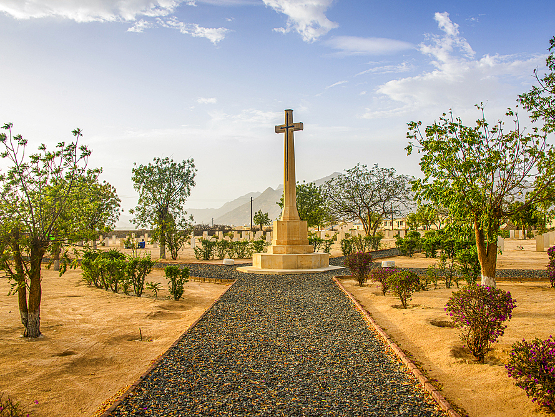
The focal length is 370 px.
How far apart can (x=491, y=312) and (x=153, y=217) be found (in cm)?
1964

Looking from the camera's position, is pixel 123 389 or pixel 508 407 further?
pixel 123 389

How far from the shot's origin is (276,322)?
21.5ft

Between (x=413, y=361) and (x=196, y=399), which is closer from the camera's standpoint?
(x=196, y=399)

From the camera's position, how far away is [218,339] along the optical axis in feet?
18.2

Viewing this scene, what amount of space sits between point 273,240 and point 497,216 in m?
9.93

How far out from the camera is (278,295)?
30.4 ft

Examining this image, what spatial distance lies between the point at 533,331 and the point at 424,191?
3064 millimetres

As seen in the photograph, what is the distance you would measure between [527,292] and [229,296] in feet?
24.4

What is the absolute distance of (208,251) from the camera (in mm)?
20255

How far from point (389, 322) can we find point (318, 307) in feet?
5.57

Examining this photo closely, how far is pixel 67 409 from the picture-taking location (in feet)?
11.7

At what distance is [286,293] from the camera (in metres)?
9.54

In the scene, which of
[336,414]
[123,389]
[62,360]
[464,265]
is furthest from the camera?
[464,265]

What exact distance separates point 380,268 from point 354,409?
738 centimetres

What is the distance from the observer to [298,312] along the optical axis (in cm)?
734

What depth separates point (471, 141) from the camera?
25.5 ft

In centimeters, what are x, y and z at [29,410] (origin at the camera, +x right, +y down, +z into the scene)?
(-229, 187, 349)

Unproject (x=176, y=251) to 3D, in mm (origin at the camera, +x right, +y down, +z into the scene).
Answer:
(-5676, 2395, 20981)

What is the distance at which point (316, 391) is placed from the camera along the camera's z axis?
12.3ft

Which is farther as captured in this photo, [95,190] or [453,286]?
[453,286]

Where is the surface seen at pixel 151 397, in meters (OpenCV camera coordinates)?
(-1.23, 1.86, 3.66)

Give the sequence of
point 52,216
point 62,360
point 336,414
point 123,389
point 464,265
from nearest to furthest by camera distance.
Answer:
point 336,414, point 123,389, point 62,360, point 52,216, point 464,265
